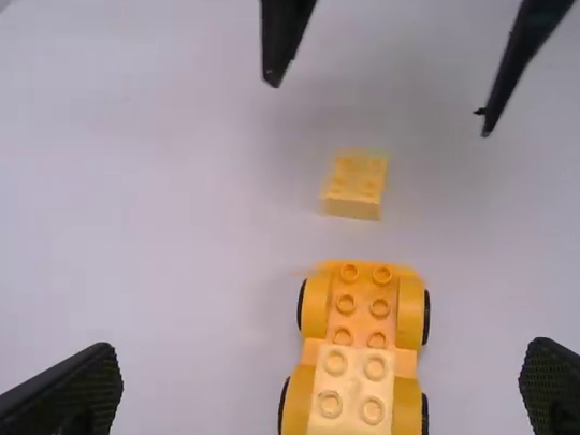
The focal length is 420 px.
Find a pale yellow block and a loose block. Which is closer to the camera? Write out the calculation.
Pale yellow block: pixel (350, 415), depth ≈ 15.9 cm
Loose block: pixel (354, 184), depth ≈ 24.9 cm
Compare the depths: 15.9 < 24.9
Answer: pale yellow block
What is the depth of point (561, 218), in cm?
23.8
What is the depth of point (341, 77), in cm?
32.1
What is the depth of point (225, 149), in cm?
29.4
